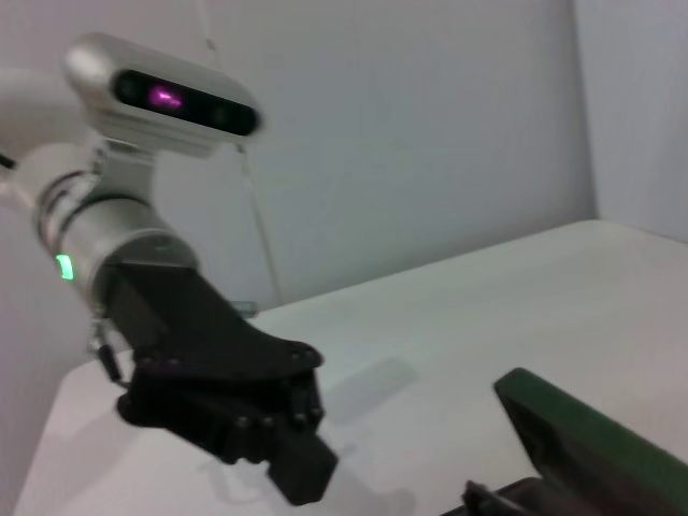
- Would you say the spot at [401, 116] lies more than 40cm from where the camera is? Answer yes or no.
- Yes
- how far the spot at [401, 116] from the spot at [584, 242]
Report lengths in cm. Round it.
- Roughly 25cm
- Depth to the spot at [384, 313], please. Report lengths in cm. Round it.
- Roughly 64cm
